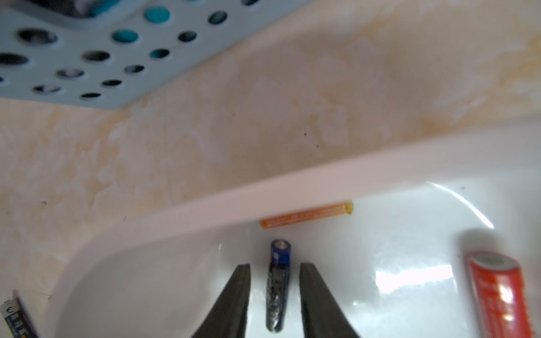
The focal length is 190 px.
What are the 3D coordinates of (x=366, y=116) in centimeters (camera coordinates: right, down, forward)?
(4.3, -2.2, 8.7)

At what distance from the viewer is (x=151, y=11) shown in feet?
0.20

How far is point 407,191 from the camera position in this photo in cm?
8.4

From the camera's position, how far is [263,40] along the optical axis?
0.308 ft

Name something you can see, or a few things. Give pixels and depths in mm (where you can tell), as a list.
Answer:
- blue battery (278, 281): 94 mm
- white box (263, 187)
- red battery (497, 292): 72 mm
- orange battery (307, 215)

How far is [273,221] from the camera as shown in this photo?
3.83 inches

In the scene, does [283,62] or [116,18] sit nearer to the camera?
[116,18]

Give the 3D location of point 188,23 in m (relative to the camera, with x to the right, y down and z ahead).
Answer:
(-0.031, -0.049, 0.070)

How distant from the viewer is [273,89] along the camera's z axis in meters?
0.10

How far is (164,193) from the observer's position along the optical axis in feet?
0.39

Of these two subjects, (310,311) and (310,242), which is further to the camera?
(310,242)

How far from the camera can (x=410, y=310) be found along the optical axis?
0.293ft

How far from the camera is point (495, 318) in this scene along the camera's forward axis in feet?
0.24

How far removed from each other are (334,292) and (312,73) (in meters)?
0.10

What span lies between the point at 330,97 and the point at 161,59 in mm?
78

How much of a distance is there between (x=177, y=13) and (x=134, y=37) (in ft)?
0.06

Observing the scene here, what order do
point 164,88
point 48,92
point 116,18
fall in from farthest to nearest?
point 164,88 → point 48,92 → point 116,18

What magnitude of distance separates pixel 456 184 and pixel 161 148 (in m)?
0.15
